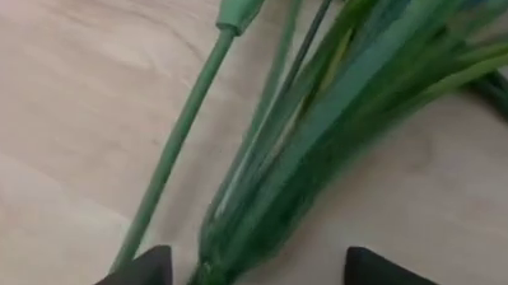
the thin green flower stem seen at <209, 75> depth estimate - 13.1 centimeters
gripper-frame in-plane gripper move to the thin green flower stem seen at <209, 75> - left by 1.5 centimeters and up by 4.4 centimeters
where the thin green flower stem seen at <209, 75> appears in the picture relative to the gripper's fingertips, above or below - above
